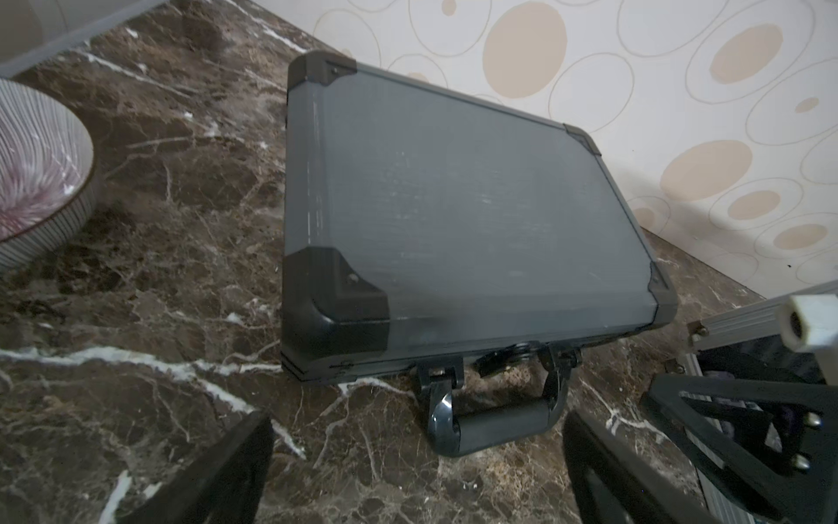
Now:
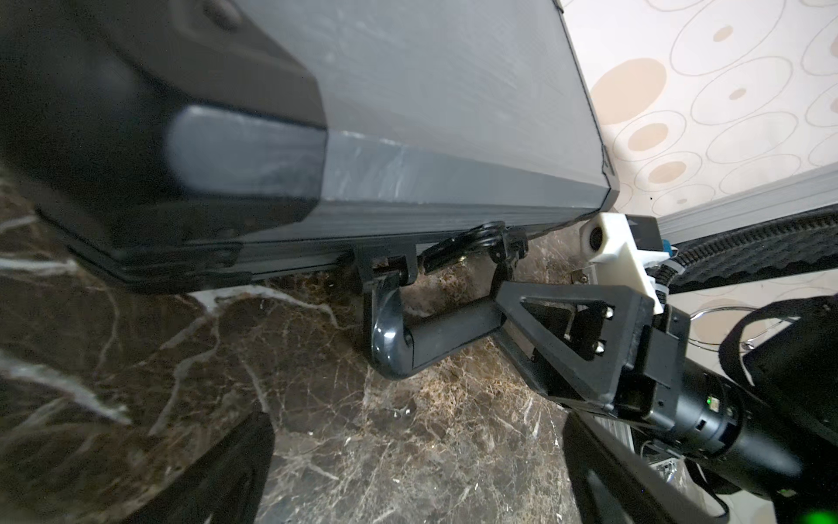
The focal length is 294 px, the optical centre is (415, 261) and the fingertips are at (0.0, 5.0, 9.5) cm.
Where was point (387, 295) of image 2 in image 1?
[442, 394]
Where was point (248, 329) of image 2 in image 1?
[364, 407]
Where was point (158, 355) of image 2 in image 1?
[319, 419]
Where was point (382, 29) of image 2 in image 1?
[425, 251]
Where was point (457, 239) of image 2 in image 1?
[498, 353]
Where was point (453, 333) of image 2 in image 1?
[497, 428]
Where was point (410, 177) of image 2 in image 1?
[438, 331]
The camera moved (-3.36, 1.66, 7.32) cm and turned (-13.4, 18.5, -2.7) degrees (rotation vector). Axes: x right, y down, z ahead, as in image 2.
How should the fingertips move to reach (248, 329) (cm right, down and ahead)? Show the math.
In image 1: (364, 407)
Lens distortion: small, but non-square pixels can throw off triangulation
Estimated depth ≈ 13.4 cm
Right of the camera ≈ -7.6 cm
Down from the camera ≈ 2.9 cm
From the fingertips = (right, down, depth) − fingertips = (-7.6, 2.9, 13.4) − (0.0, 5.0, 9.5) = (-7.6, -2.1, 3.9) cm
Between the fingers? no
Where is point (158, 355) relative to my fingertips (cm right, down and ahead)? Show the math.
In image 1: (319, 419)
Lens distortion: small
Without the rotation = (319, 419) rotated by (13.4, -18.5, 2.7) degrees = (207, 350)
Shift in x = 207 − 158 = 49 px
Pixels from centre = 207 − 415 = -208 px
Depth = (focal length × move right − pixels from centre × move ahead) / shift = (294 × (-3.36) − (-208) × 7.32) / 49 = (-987.84 − (-1522.56)) / 49 = 534.72 / 49 = 10.9 cm
Right of the camera ≈ -9.6 cm
Down from the camera ≈ 3.3 cm
From the fingertips = (right, down, depth) − fingertips = (-9.6, 3.3, 10.9) − (0.0, 5.0, 9.5) = (-9.6, -1.7, 1.4) cm
Between the fingers? no
